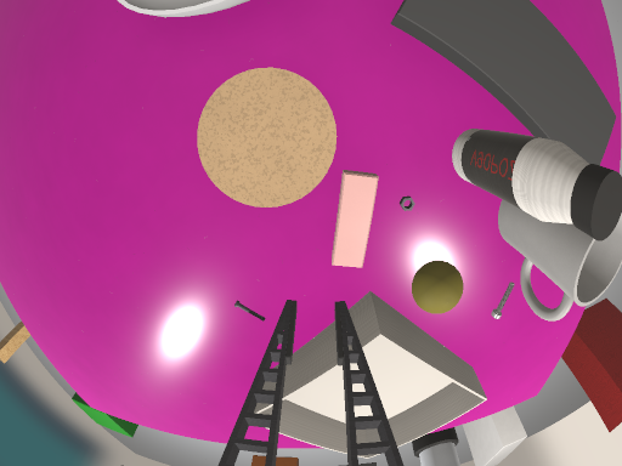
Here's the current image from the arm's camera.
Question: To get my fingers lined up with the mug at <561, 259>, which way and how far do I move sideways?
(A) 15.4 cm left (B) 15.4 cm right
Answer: B

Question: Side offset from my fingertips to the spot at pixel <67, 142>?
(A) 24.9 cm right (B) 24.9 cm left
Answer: B

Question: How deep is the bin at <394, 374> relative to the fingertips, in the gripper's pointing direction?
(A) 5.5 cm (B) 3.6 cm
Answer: A

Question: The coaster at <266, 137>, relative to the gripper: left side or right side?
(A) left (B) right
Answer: A

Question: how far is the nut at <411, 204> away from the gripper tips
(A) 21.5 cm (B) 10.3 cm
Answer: B

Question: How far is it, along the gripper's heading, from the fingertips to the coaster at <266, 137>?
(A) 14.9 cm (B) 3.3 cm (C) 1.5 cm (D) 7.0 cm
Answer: D

